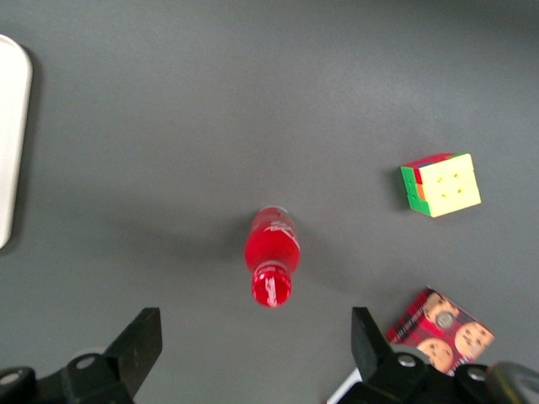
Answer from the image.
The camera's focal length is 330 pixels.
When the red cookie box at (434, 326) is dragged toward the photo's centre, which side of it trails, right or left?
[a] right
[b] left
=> a
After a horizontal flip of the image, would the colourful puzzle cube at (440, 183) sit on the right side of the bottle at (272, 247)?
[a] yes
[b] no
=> b
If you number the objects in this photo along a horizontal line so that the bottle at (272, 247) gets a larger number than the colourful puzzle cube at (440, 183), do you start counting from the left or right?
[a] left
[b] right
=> b
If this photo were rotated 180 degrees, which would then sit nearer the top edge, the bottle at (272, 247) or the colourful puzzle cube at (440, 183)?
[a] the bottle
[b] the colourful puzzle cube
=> a
